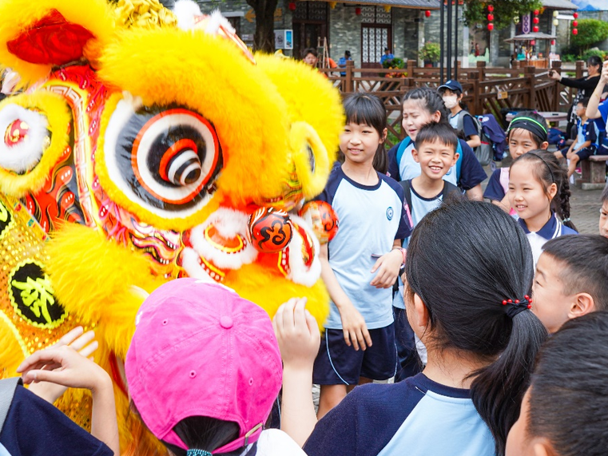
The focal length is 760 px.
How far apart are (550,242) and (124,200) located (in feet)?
3.97

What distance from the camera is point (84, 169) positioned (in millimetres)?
1799

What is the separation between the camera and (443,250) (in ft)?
4.67

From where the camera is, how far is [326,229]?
235 cm

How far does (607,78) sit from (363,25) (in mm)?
21479

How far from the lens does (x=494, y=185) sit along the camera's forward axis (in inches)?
150

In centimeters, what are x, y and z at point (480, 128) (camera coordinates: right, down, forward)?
(148, -83, 631)

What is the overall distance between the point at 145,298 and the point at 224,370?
607 mm

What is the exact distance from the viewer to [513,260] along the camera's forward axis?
4.63 ft

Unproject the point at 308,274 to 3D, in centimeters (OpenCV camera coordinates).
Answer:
(1, 12, 197)

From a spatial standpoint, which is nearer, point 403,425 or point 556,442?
point 556,442

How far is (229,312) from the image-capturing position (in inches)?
48.6

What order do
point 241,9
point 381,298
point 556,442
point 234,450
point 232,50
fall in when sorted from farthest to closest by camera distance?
point 241,9 > point 381,298 > point 232,50 > point 234,450 > point 556,442

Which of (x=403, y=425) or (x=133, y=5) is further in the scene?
(x=133, y=5)

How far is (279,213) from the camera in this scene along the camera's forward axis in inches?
75.0

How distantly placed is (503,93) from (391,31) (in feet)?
43.5

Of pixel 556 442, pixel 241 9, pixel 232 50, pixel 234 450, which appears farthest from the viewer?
pixel 241 9

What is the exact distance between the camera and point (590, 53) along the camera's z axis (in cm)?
2940

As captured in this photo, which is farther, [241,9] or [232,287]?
[241,9]

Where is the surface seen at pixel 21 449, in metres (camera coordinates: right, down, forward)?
(-0.48, 0.37, 1.30)

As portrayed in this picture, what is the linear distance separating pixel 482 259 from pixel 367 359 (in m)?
1.73

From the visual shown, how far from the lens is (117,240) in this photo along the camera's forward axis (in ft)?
5.82

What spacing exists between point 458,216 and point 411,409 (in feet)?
1.24
